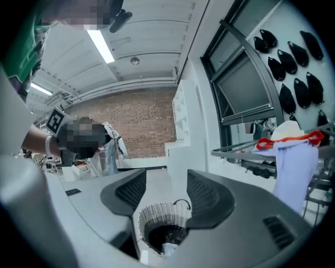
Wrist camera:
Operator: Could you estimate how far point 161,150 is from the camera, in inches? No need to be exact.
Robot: 90 inches.
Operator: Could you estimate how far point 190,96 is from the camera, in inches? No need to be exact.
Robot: 49 inches.
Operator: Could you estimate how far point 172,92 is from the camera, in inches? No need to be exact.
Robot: 96 inches.
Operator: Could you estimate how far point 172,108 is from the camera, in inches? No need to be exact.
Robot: 94 inches.
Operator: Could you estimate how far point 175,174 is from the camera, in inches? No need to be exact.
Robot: 45 inches.
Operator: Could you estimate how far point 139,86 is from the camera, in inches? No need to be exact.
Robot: 85 inches.
